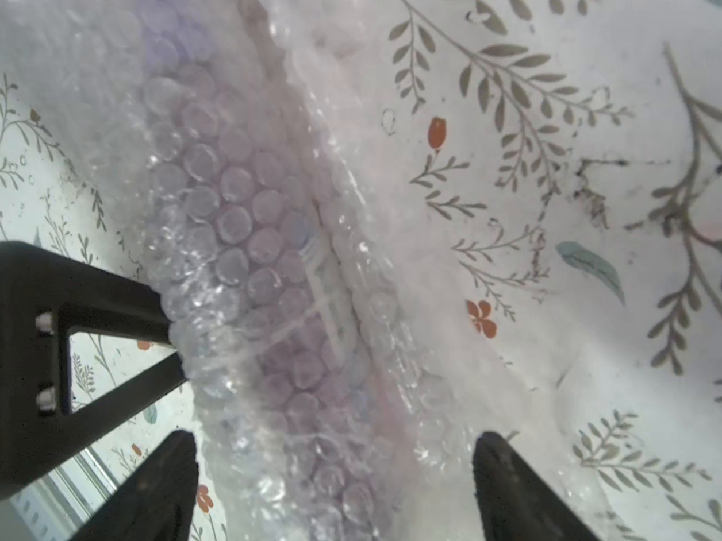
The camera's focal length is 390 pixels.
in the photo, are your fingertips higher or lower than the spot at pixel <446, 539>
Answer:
higher
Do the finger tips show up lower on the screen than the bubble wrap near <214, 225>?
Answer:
yes
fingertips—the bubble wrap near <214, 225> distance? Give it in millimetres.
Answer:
71 millimetres
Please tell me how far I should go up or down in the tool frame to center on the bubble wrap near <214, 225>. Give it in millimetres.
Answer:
37 millimetres up
